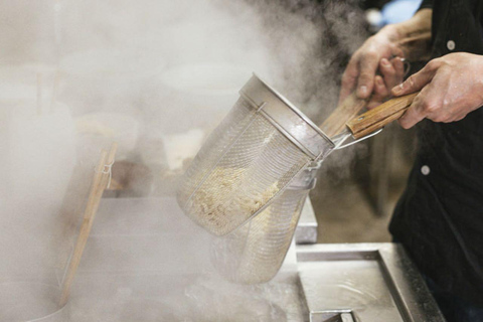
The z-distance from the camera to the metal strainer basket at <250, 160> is 35.6 in.
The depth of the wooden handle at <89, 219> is 37.4 in.
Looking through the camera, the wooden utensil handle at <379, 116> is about 36.6 in away.
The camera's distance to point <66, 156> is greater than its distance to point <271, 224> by 8.1 in.
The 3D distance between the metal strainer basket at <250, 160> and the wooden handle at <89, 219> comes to 8.7 in.
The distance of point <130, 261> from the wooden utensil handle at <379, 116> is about 17.1 in.
